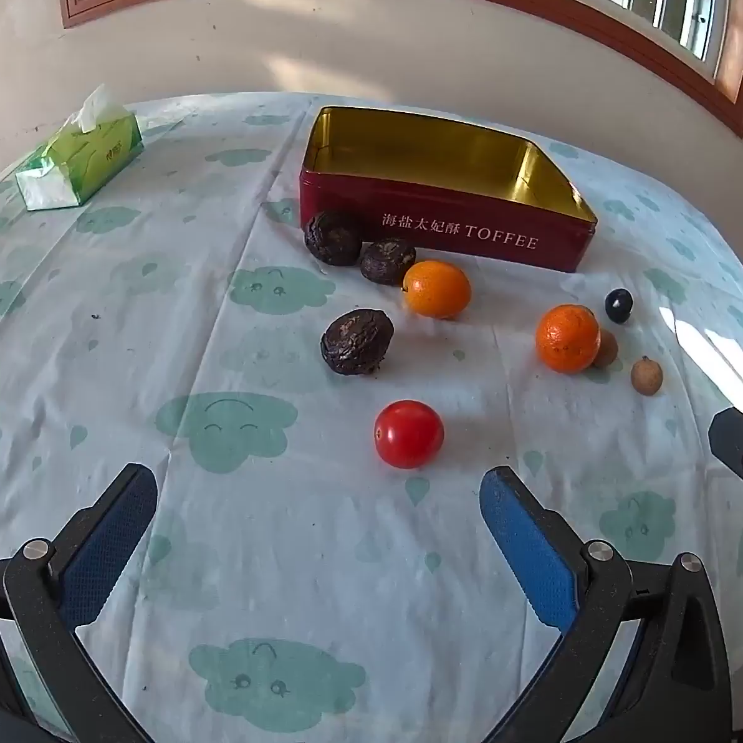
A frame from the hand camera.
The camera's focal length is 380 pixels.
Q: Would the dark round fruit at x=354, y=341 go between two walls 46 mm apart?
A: yes
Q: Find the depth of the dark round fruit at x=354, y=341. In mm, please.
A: 181 mm
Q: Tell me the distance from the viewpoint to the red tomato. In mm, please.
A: 155 mm
